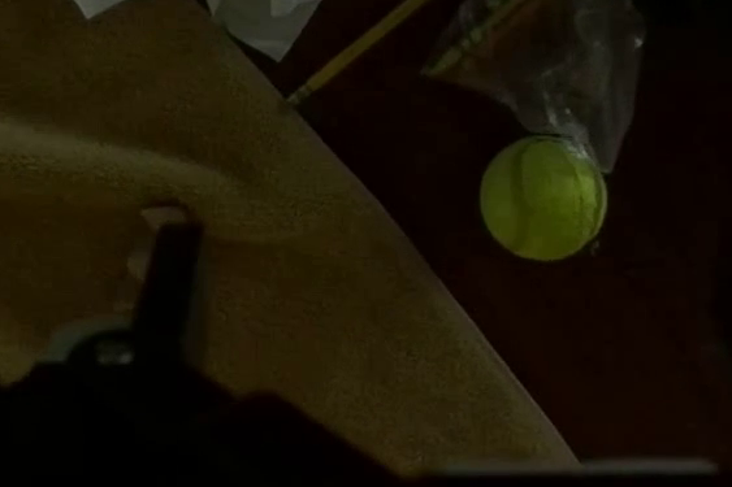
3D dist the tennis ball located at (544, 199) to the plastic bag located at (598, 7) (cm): 10
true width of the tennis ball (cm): 6
